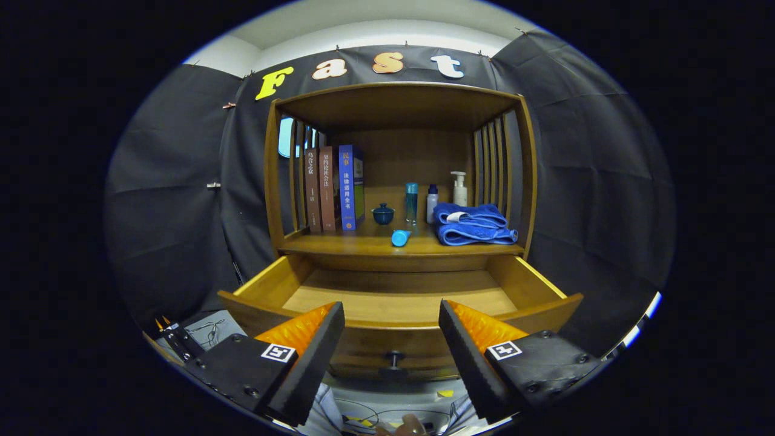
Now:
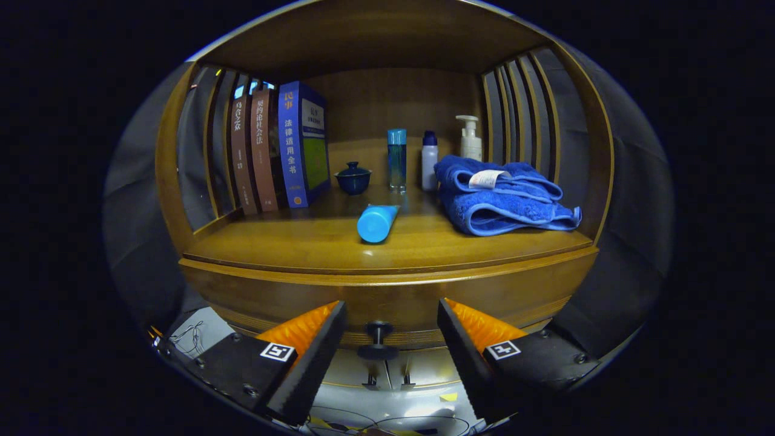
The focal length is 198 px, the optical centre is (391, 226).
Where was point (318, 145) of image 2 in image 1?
[359, 189]
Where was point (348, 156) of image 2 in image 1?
[379, 198]
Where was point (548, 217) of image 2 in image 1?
[491, 236]
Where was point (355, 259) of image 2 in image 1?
[387, 251]
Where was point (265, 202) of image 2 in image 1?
[326, 225]
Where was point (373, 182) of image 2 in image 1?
[395, 217]
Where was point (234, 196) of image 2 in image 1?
[305, 218]
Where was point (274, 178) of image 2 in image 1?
[334, 210]
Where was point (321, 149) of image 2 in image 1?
[361, 191]
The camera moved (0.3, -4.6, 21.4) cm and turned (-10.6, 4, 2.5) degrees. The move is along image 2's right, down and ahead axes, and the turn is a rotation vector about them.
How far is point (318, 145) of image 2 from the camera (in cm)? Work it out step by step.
In image 1: (359, 189)
Lens distortion: too large to triangulate
Estimated depth ~ 36.1 cm
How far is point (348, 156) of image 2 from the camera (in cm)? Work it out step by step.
In image 1: (379, 198)
Lens distortion: too large to triangulate
Estimated depth ~ 43.9 cm
